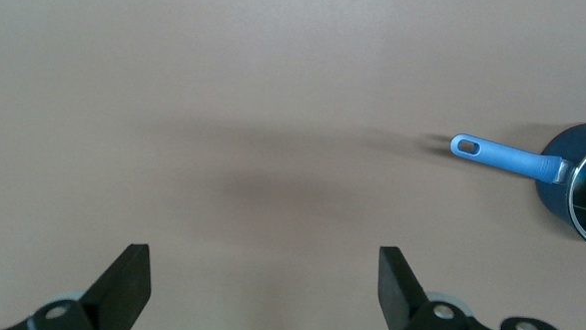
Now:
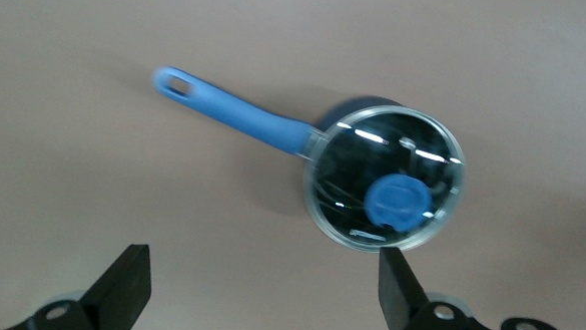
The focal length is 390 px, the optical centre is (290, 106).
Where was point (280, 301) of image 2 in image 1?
[531, 312]
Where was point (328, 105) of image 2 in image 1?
[550, 137]
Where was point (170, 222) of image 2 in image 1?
[430, 255]
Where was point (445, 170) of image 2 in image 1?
out of view
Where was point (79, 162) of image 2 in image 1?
[354, 218]
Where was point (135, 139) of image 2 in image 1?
[397, 192]
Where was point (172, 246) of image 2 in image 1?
[433, 275]
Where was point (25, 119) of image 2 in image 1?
[311, 191]
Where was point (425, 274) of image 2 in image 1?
out of view
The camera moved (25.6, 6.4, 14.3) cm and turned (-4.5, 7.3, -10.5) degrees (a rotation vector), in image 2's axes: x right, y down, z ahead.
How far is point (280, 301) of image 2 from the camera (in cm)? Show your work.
In image 1: (531, 312)
Lens distortion: small
Without the rotation = (531, 312) rotated by (4.5, -7.3, 10.5) degrees = (426, 295)
Shift in x = 426 - 280 = 146 px
Pixels from centre = 426 - 290 = 136 px
Depth = (focal length · move right - pixels from centre · move ahead) / shift = (390 · 25.6 - 136 · 14.3) / 146 = (9984 - 1944.8) / 146 = 8039.2 / 146 = 55.1 cm
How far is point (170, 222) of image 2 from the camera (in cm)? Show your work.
In image 1: (430, 255)
Lens distortion: small
Without the rotation = (430, 255) rotated by (4.5, -7.3, 10.5) degrees = (349, 234)
Shift in x = 349 - 170 = 179 px
Pixels from centre = 349 - 290 = 59 px
Depth = (focal length · move right - pixels from centre · move ahead) / shift = (390 · 25.6 - 59 · 14.3) / 179 = (9984 - 843.7) / 179 = 9140.3 / 179 = 51.1 cm
